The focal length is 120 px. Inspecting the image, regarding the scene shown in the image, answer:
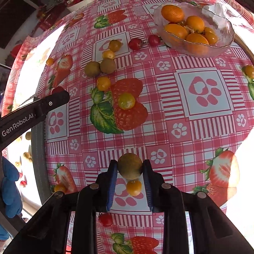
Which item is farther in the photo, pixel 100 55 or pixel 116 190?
pixel 100 55

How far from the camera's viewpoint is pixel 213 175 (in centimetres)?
11.4

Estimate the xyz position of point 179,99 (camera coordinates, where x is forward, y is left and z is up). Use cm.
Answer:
(14.1, -6.7, 3.6)

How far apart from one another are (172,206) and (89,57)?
251mm

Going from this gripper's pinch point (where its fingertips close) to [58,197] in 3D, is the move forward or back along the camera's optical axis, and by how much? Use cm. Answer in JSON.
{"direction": "back", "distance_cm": 7.0}

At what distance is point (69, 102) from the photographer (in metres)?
0.197

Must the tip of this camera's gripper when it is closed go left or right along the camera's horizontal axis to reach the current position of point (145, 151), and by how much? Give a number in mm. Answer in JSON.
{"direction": "right", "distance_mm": 20}

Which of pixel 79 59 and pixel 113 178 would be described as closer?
pixel 113 178

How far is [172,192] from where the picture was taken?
63 millimetres

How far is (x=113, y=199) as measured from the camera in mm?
151

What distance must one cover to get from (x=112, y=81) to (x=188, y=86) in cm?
11.0

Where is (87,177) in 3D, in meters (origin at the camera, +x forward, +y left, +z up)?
(0.168, 0.062, -0.077)

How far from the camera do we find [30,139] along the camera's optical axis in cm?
20.6

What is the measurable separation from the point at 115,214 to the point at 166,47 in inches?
10.64

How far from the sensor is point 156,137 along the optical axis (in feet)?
0.473

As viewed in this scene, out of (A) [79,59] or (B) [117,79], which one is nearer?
(B) [117,79]

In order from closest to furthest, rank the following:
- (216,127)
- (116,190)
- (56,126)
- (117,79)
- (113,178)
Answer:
(113,178) → (216,127) → (116,190) → (117,79) → (56,126)

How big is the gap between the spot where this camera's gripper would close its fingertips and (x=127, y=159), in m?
0.023

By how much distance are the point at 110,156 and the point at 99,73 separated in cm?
12.7

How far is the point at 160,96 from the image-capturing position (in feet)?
0.488

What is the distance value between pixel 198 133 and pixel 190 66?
97mm

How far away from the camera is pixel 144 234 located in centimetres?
12.8

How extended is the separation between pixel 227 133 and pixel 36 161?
320 millimetres

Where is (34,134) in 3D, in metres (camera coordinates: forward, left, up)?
(0.184, 0.183, -0.012)

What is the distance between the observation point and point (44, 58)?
0.883 ft

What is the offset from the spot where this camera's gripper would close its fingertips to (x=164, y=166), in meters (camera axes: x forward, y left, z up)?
(0.009, -0.043, -0.004)

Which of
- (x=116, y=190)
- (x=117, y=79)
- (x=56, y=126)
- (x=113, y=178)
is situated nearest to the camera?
(x=113, y=178)
